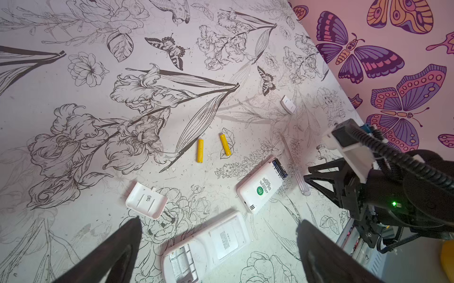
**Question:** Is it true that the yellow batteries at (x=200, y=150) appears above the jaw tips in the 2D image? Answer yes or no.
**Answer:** yes

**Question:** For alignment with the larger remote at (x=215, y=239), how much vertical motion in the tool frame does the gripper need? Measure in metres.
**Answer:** 0.168 down

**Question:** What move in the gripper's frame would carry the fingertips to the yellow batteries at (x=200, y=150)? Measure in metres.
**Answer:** 0.030 left; 0.068 down; 0.202 forward

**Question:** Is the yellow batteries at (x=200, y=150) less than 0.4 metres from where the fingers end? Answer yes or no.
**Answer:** yes

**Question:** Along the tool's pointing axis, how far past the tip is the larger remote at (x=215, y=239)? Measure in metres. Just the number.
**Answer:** 0.102

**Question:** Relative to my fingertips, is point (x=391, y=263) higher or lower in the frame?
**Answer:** lower

